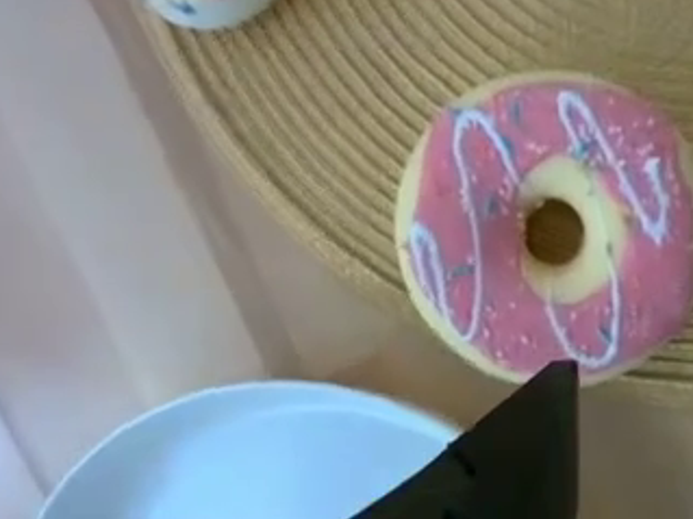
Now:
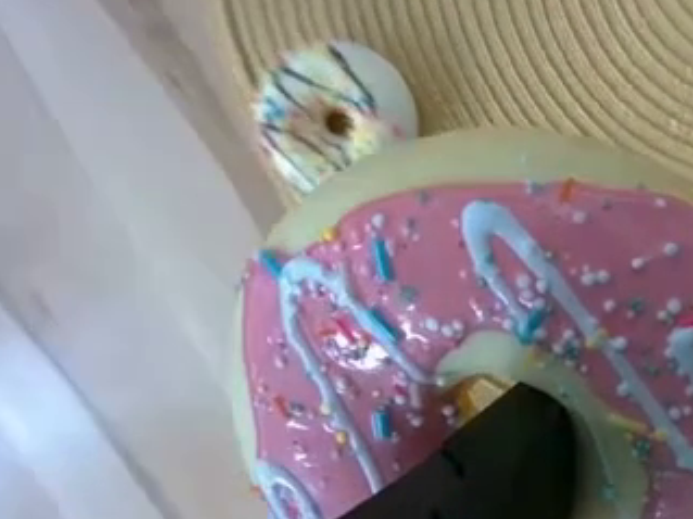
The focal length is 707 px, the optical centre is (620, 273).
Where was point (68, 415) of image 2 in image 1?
out of view
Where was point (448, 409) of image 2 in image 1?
moved
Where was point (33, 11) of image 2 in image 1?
out of view
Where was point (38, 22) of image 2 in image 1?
out of view
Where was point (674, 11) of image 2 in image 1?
out of view
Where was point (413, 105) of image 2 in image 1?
out of view
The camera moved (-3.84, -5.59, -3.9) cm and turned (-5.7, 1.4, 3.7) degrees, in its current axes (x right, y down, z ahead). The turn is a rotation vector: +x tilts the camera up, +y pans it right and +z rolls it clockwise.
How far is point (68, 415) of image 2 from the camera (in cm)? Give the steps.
Match in image 1: out of view, so can't triangulate
Estimated depth ≈ 25.8 cm
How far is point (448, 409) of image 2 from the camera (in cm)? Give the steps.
Match in image 1: it moved, so can't triangulate
Estimated depth ≈ 8.7 cm
